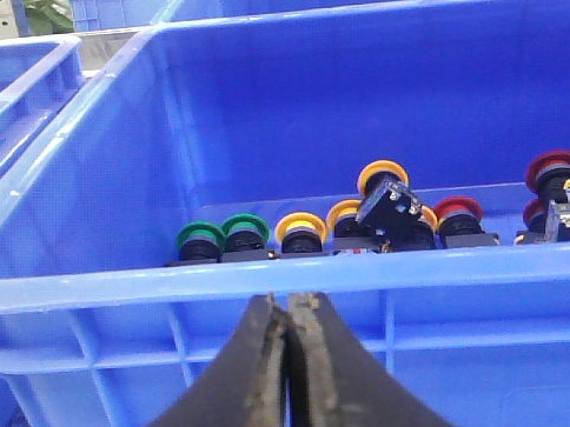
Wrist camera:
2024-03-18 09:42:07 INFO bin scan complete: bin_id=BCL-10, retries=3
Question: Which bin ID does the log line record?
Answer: BCL-10

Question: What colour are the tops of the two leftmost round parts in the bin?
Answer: They are green.

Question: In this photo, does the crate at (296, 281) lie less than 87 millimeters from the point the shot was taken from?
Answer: Nope.

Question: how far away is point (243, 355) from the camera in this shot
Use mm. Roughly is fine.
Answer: 92

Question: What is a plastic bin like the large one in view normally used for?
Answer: Storing or carrying items.

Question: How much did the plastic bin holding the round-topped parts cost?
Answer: Can't tell from the photo.

